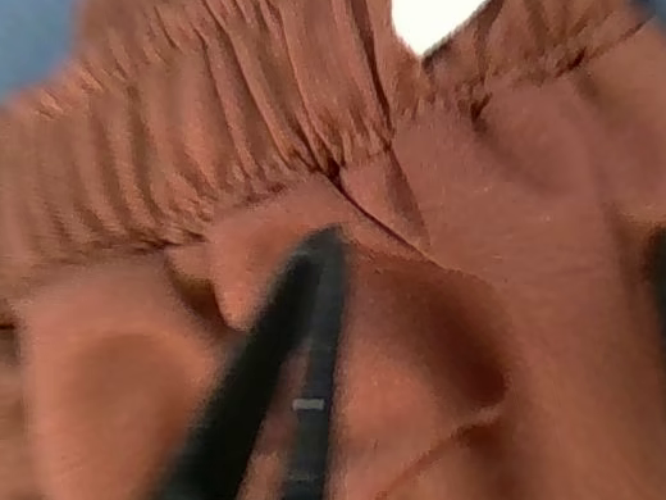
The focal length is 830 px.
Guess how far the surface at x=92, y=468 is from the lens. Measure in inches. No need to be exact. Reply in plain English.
Looking through the camera, the surface at x=92, y=468 is about 6 in away.
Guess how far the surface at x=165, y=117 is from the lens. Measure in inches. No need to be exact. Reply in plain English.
Looking through the camera, the surface at x=165, y=117 is about 6 in away.
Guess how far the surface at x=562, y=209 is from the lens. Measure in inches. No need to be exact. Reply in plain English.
Looking through the camera, the surface at x=562, y=209 is about 5 in away.
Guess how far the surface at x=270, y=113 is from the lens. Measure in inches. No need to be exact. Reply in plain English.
Looking through the camera, the surface at x=270, y=113 is about 5 in away.
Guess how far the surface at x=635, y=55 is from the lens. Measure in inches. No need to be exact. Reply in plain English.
Looking through the camera, the surface at x=635, y=55 is about 5 in away.
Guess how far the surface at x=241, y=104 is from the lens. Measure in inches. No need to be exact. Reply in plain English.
Looking through the camera, the surface at x=241, y=104 is about 6 in away.
